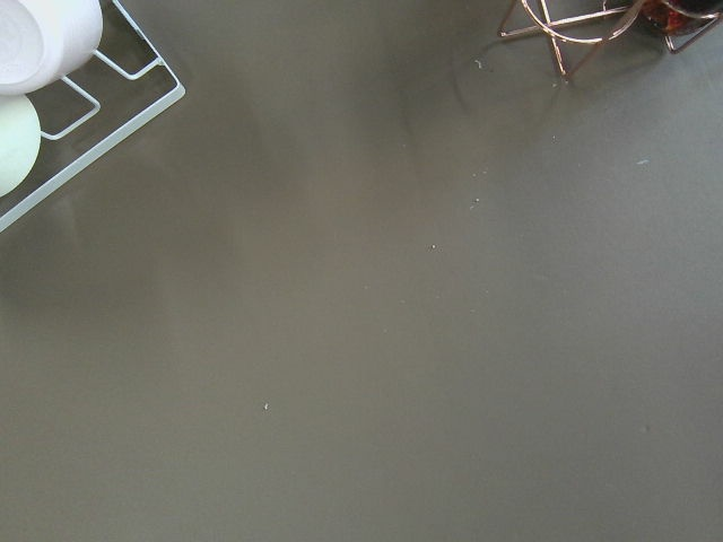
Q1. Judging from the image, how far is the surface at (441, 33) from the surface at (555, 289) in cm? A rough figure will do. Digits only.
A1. 21

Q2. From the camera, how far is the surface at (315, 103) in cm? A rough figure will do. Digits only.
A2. 39

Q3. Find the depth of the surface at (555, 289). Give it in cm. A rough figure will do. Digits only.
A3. 39

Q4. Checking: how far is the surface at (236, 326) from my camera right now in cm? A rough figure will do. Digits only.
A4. 38

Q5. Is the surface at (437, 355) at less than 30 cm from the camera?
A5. no

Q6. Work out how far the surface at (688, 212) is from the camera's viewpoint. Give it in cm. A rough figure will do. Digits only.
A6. 39

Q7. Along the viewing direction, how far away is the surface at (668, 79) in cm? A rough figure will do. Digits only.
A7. 40

